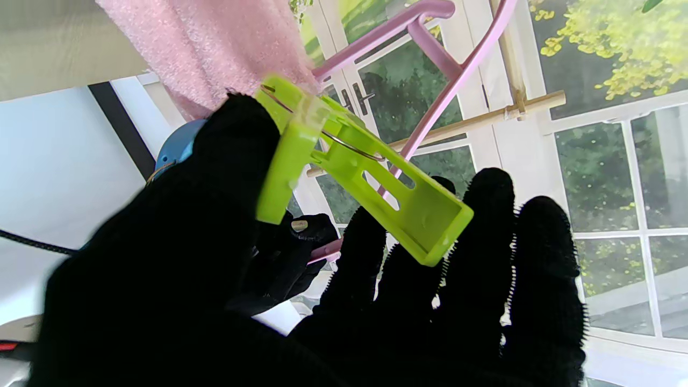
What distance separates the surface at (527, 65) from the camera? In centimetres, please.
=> 45.0
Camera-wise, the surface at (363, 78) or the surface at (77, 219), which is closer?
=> surface at (363, 78)
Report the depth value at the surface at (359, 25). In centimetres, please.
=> 60.7
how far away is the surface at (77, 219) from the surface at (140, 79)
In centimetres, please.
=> 50.0
